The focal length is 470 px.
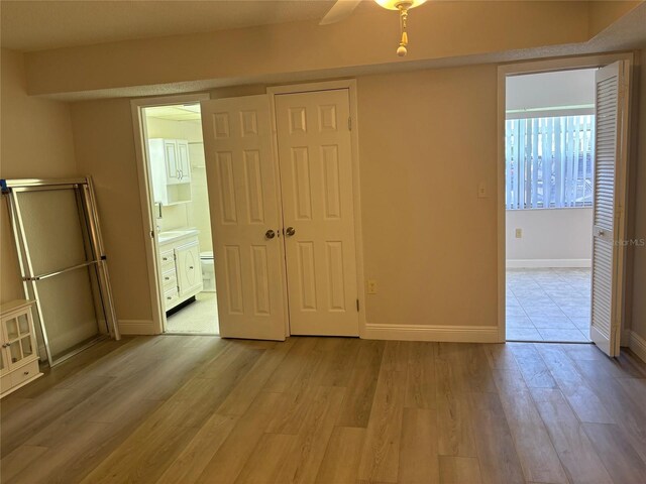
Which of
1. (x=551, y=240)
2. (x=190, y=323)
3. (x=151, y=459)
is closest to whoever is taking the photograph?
(x=151, y=459)

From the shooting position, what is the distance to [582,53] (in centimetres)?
331

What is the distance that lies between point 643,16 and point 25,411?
434cm

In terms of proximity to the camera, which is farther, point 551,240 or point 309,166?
point 551,240

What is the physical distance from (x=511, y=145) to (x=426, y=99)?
356 centimetres

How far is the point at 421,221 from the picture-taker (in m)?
3.79

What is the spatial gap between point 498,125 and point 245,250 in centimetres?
227

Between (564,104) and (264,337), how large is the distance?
515cm

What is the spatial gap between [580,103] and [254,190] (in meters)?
4.89

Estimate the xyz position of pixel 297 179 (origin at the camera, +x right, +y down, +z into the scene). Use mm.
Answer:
(-216, -521, 3945)

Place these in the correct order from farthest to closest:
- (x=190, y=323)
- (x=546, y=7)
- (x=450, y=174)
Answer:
(x=190, y=323) > (x=450, y=174) > (x=546, y=7)

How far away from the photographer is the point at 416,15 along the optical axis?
3.24 meters

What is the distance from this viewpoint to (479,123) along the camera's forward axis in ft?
11.8

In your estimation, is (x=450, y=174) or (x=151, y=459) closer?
(x=151, y=459)

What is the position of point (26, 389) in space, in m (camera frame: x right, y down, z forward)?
(-2.11, 1.05, 3.35)

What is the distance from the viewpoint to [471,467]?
225 centimetres

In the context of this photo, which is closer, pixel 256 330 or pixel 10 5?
pixel 10 5

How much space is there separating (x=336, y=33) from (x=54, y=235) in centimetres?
288

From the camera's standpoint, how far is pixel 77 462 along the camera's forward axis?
2453 millimetres

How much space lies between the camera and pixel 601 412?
268 centimetres

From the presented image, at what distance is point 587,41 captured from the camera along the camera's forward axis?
3014 mm

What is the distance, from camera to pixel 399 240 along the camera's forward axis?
386 centimetres

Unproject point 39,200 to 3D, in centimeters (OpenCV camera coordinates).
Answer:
(-235, -35, 390)
